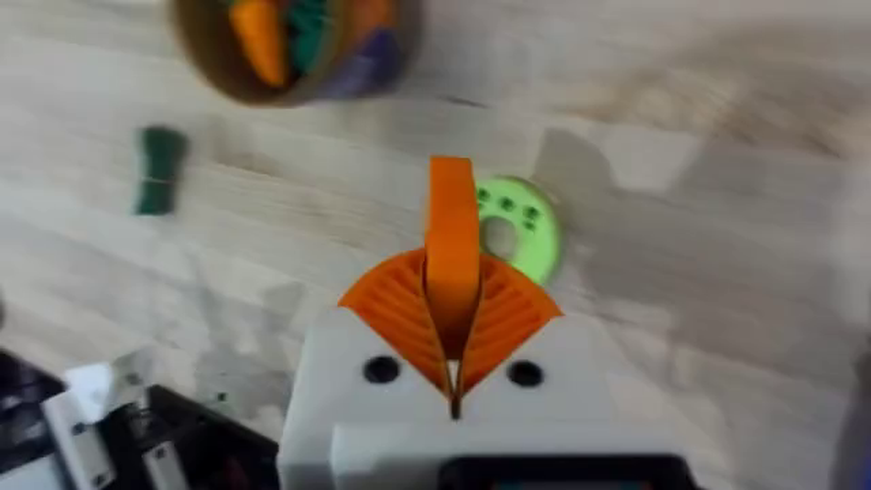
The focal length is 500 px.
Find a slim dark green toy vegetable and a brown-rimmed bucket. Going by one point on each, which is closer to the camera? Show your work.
Slim dark green toy vegetable: at (157, 169), depth ≈ 49.6 cm
Brown-rimmed bucket: at (293, 46), depth ≈ 33.5 cm
Compare the depths: 33.5 < 49.6
Closer to the camera: brown-rimmed bucket
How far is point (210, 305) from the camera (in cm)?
53.6
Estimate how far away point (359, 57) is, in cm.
33.0
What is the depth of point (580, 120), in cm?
34.3
